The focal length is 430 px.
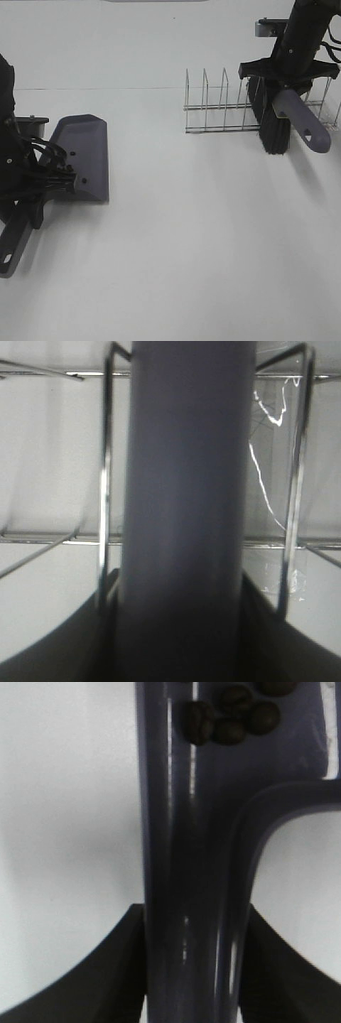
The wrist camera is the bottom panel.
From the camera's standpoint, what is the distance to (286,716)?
11.3cm

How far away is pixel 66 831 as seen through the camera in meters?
0.131

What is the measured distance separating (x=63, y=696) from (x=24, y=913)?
0.068m

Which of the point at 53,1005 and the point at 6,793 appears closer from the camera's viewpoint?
the point at 53,1005

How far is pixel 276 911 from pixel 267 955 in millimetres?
57

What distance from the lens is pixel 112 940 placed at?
9.7 centimetres

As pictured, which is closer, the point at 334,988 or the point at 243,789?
the point at 334,988

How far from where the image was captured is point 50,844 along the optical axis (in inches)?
5.22

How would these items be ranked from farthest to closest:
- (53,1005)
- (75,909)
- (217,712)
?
(75,909) → (217,712) → (53,1005)

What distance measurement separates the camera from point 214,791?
0.122m

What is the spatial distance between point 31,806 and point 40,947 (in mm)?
48

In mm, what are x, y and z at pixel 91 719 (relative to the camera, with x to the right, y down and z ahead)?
(-21, -36, 119)

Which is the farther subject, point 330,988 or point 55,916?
point 55,916

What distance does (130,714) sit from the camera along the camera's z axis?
0.388 feet

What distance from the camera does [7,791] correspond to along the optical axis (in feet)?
0.415

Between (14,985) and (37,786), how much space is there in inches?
2.81

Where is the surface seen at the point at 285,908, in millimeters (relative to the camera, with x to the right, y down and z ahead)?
(38, 18, 142)

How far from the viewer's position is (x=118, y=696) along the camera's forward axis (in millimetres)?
117

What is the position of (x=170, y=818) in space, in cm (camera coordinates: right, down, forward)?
(0.0, -1.0, 12.4)

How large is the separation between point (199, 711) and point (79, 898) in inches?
2.74

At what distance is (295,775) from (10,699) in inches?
3.14

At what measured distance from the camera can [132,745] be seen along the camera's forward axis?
0.396 ft

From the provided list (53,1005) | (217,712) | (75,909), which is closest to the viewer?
(53,1005)
